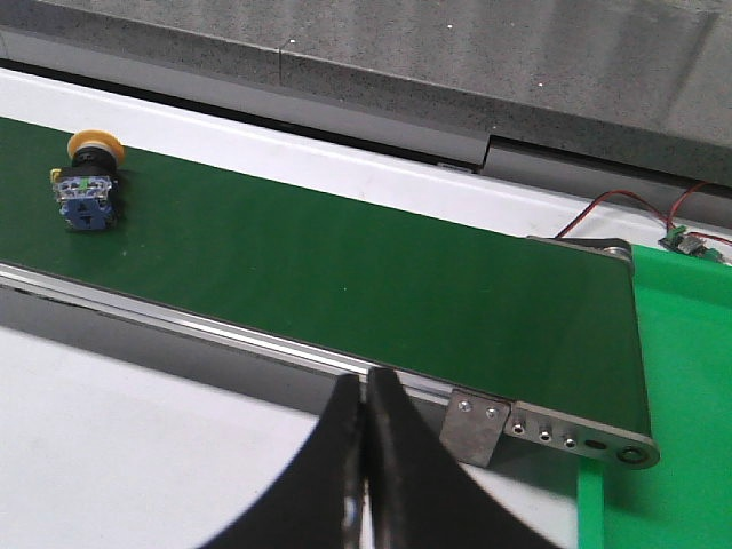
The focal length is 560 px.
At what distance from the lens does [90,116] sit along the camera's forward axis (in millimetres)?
629

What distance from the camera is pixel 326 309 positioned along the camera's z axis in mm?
356

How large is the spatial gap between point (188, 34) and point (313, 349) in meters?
0.406

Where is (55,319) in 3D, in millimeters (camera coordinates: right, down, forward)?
(-213, 41, 395)

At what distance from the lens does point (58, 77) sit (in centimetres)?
67.1

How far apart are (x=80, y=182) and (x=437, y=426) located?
28.2 centimetres

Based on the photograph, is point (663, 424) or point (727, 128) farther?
point (727, 128)

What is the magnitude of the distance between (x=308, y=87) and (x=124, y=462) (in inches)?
15.47

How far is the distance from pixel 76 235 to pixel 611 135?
0.459 meters

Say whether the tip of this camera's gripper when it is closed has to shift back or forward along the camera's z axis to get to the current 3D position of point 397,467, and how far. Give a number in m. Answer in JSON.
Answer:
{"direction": "back", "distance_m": 0.038}

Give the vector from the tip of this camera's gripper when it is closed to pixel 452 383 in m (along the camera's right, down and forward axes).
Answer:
(0.049, 0.038, 0.207)

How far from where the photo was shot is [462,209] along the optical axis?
0.558m

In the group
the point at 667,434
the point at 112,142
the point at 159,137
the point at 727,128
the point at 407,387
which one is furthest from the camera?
the point at 159,137

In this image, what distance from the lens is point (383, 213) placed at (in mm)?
431

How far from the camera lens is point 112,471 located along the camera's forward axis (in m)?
0.340

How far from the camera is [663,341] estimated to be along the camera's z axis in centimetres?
45.0

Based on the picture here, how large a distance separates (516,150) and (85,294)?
1.391ft

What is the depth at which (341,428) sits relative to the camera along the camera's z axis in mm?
88

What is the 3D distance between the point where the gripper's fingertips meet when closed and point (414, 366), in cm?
21.6

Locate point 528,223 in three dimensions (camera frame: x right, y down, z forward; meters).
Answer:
(0.162, -0.037, 0.549)

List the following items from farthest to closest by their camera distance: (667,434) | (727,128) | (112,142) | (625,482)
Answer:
(727,128), (112,142), (667,434), (625,482)

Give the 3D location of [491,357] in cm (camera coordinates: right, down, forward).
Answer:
(7.7, 5.8, 33.8)

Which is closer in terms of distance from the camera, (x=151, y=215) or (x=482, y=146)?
(x=151, y=215)

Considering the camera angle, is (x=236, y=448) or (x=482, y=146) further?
(x=482, y=146)

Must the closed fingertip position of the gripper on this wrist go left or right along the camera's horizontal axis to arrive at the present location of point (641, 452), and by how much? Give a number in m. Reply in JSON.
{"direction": "right", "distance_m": 0.148}

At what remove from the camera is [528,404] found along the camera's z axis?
0.315 meters

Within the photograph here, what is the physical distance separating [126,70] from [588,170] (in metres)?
0.511
